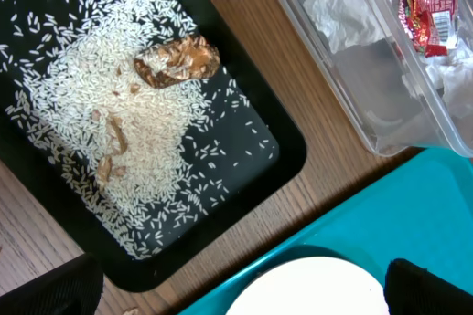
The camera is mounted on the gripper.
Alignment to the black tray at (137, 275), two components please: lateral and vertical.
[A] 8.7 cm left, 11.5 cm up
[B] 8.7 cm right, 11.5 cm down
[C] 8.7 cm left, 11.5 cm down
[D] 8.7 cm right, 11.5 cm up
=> C
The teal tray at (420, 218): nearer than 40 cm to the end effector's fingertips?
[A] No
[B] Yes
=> B
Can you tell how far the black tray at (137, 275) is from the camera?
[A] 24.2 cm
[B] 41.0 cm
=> A
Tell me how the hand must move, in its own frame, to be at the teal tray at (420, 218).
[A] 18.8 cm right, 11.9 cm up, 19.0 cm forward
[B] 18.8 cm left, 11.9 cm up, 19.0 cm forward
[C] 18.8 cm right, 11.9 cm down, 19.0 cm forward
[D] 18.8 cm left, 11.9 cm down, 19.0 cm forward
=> C
